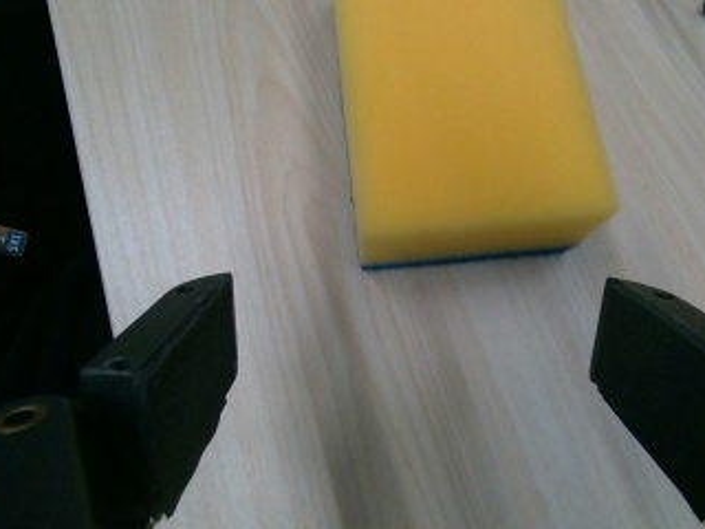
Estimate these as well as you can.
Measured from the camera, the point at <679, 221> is 16cm away.
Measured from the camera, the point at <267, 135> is 17cm away.
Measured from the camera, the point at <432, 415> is 14cm away.
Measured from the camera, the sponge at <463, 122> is 13cm away.
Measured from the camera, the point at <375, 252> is 13cm away.
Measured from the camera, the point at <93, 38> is 18cm away.
